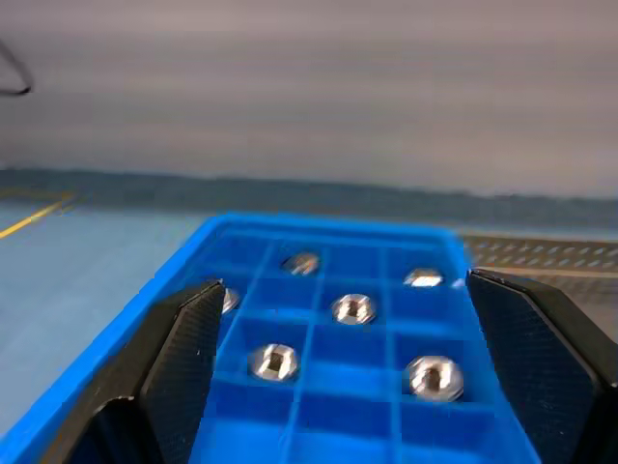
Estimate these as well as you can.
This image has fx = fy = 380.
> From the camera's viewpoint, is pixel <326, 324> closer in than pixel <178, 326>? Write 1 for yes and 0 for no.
0
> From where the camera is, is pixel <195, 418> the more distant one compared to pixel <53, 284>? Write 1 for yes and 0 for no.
0
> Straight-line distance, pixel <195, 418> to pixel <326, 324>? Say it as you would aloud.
Twenty-one centimetres.
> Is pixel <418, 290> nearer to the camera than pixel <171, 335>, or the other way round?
Pixel <171, 335>.
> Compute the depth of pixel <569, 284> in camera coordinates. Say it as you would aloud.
Forty-six centimetres.
